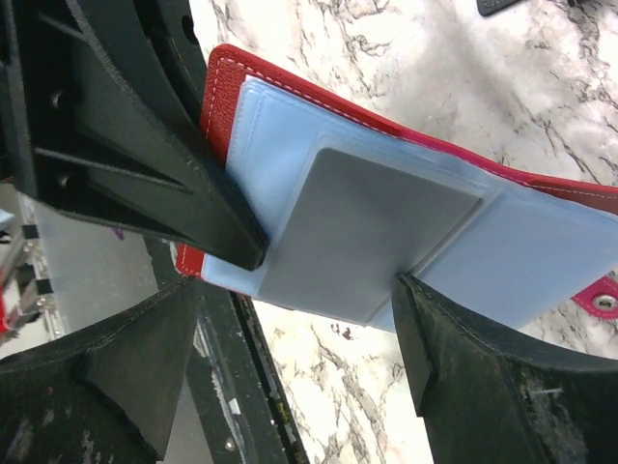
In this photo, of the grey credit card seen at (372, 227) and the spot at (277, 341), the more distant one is the spot at (277, 341).
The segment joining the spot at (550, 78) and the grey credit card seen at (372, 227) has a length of 5.8 inches.
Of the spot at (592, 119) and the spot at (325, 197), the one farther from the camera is the spot at (592, 119).
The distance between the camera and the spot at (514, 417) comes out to 2.5 inches.
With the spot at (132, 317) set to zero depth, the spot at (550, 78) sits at 3.7 inches.
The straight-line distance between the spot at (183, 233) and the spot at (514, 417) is 4.5 inches.
